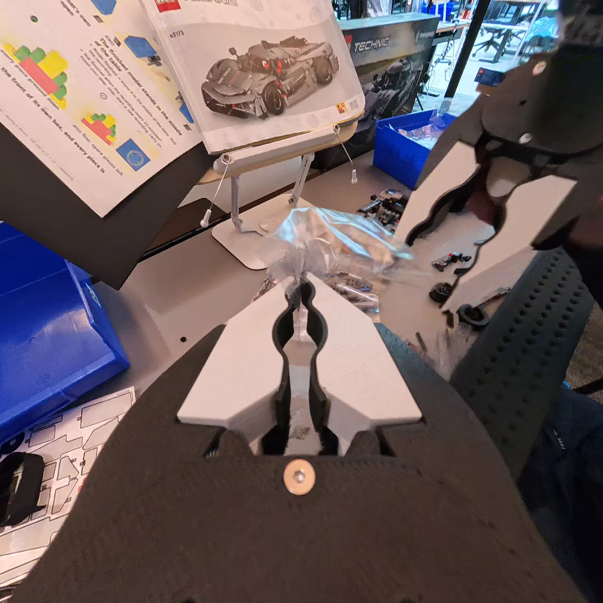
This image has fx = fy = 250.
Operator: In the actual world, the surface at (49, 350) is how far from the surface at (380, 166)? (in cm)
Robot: 78.6 cm.
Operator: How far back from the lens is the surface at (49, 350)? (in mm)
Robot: 355 mm.
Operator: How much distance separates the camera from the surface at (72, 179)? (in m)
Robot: 0.298 m.
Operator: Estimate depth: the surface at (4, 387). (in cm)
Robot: 32.4 cm.
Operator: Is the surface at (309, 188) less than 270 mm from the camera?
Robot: No.
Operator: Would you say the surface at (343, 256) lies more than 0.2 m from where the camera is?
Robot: No.
